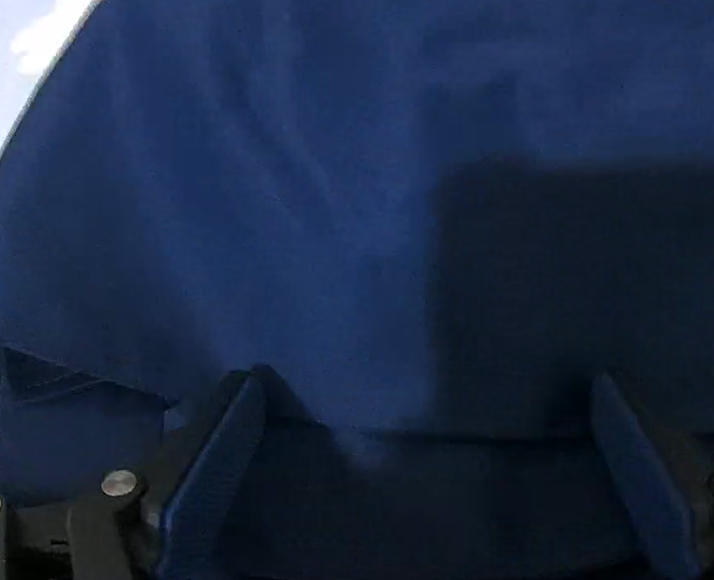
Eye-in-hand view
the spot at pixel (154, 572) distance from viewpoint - 6.3 cm
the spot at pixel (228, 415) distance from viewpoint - 9.9 cm
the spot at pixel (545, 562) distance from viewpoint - 9.7 cm
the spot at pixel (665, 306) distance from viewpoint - 10.8 cm
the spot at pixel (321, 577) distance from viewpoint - 10.5 cm
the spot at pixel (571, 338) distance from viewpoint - 11.1 cm
